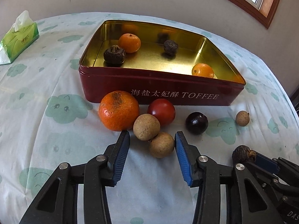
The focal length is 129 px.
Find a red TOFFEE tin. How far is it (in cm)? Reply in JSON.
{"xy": [161, 93], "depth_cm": 15.0}
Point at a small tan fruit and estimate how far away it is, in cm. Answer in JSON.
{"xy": [242, 118], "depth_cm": 16.3}
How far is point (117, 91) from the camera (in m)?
0.136
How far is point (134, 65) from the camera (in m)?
0.209
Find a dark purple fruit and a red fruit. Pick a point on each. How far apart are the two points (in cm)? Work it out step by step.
Dark purple fruit: at (196, 122), depth ≈ 13.8 cm
Red fruit: at (161, 112), depth ≈ 13.0 cm
Offset in the image plane ≈ 4.3 cm
Depth offset = 13.8 − 13.0 = 0.8 cm
Distance = √(offset in the image plane² + depth offset²) = √(4.3² + 0.8²) = 4.4 cm
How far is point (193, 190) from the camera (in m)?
0.104
